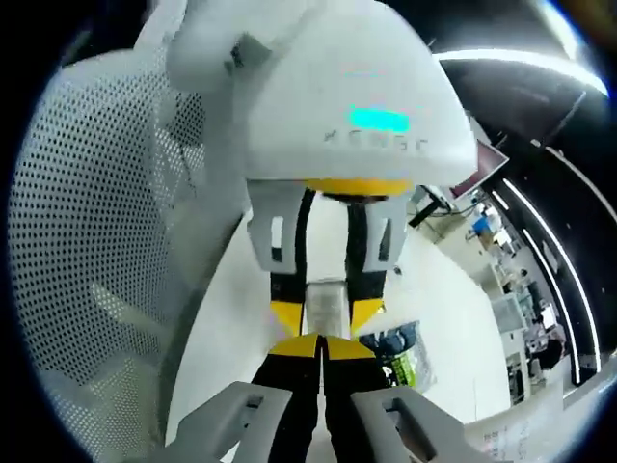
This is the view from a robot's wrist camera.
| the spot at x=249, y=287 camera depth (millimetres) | 184 |
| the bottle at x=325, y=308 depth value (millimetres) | 128 |
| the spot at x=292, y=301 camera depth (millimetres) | 125 |
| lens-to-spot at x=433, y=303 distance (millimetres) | 376 |
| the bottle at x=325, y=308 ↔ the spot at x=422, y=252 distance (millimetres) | 464 |
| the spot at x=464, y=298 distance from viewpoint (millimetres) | 523 |
